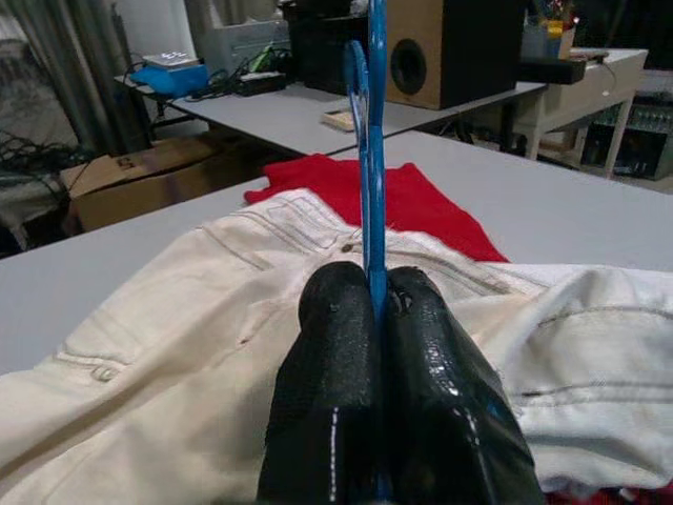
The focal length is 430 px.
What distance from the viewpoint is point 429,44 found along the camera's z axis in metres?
0.845

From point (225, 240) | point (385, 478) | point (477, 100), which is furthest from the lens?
point (477, 100)

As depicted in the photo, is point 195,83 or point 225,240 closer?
point 225,240

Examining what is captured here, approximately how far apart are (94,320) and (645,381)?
329 millimetres

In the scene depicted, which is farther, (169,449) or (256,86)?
(256,86)

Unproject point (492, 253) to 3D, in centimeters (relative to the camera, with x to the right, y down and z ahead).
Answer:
(14.3, -0.1, 40.3)

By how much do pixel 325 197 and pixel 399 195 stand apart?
90mm

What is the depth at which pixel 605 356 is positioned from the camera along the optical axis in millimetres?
192

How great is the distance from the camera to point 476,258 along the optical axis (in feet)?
1.267

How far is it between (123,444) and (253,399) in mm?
69

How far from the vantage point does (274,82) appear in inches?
46.91

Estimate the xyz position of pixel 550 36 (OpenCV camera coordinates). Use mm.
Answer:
(508, -528, 1027)

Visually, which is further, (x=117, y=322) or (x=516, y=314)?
(x=117, y=322)

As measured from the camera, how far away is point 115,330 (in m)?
0.286

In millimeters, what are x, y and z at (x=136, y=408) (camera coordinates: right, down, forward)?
(-108, 82, 224)

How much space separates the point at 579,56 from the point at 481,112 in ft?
1.578

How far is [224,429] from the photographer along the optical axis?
19.7 centimetres

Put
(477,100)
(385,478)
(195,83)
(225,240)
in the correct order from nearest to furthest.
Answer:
(385,478) < (225,240) < (477,100) < (195,83)

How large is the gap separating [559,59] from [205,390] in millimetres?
1101

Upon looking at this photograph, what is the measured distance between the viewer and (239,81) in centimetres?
117.7

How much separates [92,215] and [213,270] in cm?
92.9

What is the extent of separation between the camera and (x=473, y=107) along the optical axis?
0.896 metres

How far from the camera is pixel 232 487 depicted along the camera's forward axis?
185 mm
